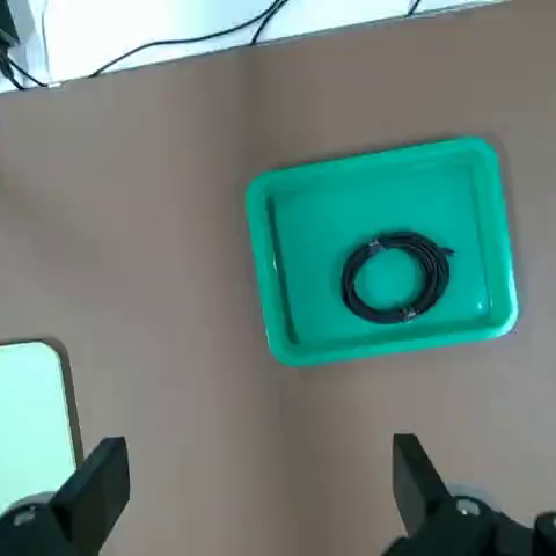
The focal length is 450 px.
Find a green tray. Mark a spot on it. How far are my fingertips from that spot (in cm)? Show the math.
Where the fingertips would meet: at (264, 437), depth ≈ 15.6 cm
Green tray: at (312, 213), depth ≈ 62.6 cm
Forward = object depth - fingertip depth = 62.6 - 15.6 = 47.0 cm
Right of the fingertips ≈ 4.1 cm
Down from the fingertips ≈ -14.7 cm
Distance = √(forward² + right² + down²) = √(47.0² + 4.1² + (-14.7)²) = 49.4 cm
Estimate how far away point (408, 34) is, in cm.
60.2
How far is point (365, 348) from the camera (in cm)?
60.8
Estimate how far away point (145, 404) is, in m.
0.659
